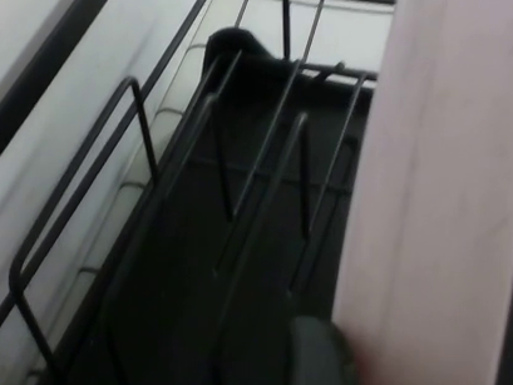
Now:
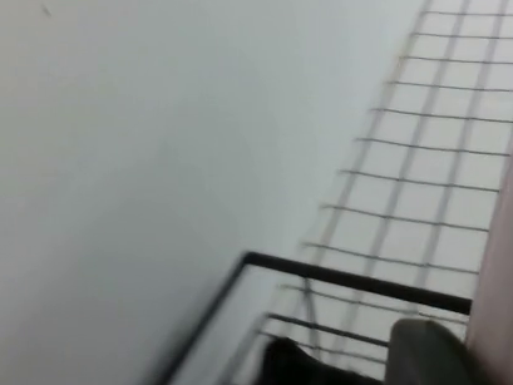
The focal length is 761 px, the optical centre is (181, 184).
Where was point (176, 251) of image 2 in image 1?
out of view
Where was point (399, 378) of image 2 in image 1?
on the gripper
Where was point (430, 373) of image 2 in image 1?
on the gripper
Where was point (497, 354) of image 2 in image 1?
on the gripper
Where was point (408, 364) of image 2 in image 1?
on the gripper
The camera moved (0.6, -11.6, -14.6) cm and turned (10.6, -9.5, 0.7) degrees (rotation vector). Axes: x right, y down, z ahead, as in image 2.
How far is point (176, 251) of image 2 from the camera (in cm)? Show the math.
Match in image 1: out of view, so can't triangulate
Estimated depth ≈ 40.3 cm
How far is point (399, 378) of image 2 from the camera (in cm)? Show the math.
Match in image 1: it moves with the camera, so can't triangulate
Estimated depth ≈ 10.5 cm
